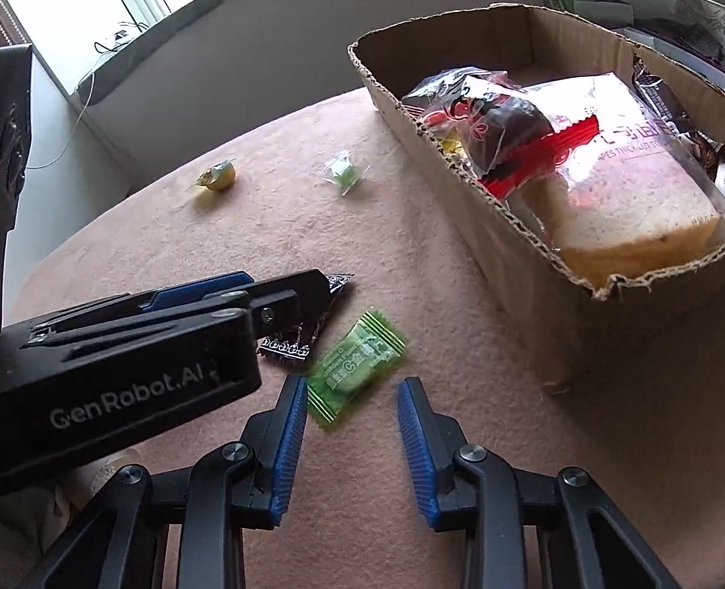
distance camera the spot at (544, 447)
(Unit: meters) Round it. Roughly 0.10 meters.
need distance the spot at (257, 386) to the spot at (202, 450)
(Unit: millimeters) My estimate is 92 millimeters.
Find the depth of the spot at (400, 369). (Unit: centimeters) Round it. Roughly 13 centimeters from the viewpoint.
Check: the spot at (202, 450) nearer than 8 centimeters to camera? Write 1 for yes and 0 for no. 0
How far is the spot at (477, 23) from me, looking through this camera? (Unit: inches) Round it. Roughly 8 inches from the viewpoint.
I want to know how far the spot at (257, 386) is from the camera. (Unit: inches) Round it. The camera is 3 inches from the spot at (257, 386).
